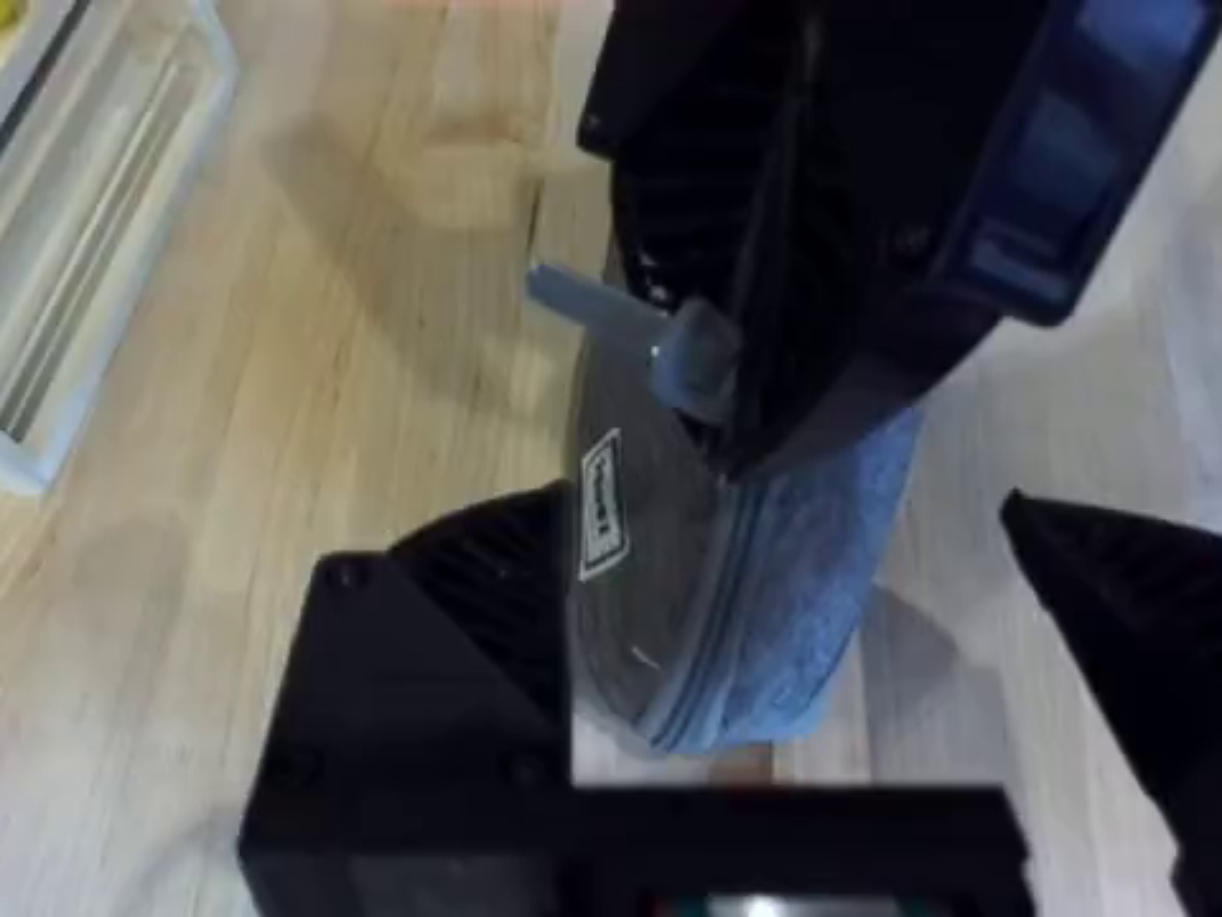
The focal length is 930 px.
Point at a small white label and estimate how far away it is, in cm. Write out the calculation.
Position in the image: (604, 536)
Edges: (604, 572), (607, 434)
Span in pixels = sqrt((607 - 604)^2 + (572 - 434)^2) = 138 px
Real span: about 3.6 cm
Distance = focal length * real span / span in pixels = 930 * 3.6 / 138 = 24.3 cm
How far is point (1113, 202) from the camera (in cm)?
11.7
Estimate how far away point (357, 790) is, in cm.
10.2
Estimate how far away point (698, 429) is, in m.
0.177
